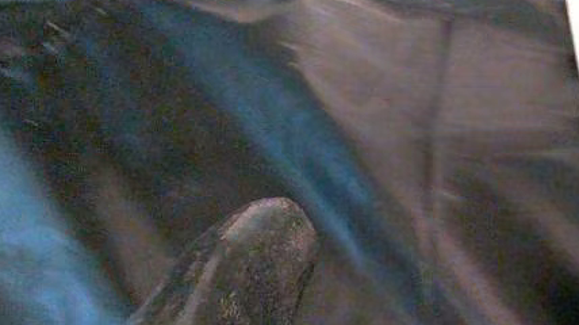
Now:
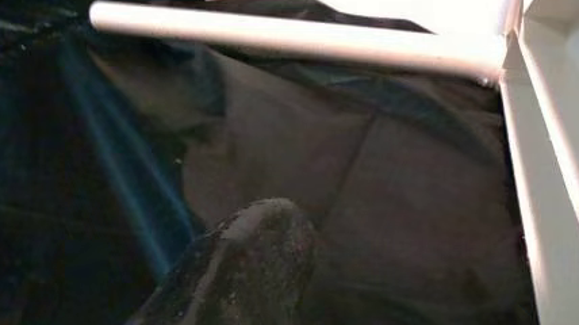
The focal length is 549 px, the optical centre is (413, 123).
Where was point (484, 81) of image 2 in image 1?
out of view
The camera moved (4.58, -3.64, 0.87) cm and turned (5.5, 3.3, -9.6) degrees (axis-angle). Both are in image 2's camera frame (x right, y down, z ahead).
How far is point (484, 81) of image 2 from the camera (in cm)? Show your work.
Match in image 1: out of view, so can't triangulate
Depth ~ 53.1 cm
